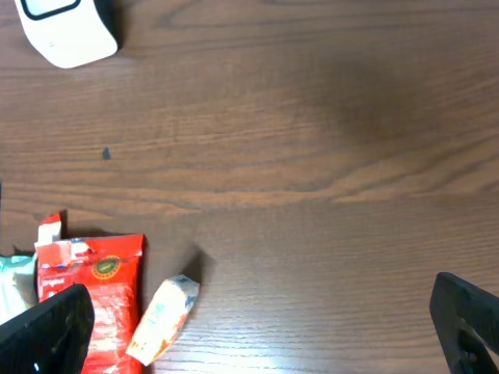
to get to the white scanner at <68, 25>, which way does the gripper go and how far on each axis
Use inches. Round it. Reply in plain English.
8 inches to the left, 3 inches up and 13 inches forward in the hand's frame.
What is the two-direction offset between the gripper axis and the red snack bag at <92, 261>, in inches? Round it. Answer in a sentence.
The in-plane displacement from the gripper axis to the red snack bag at <92, 261> amounts to 7 inches to the left and 6 inches down.
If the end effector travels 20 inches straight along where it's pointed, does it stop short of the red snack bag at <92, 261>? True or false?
false
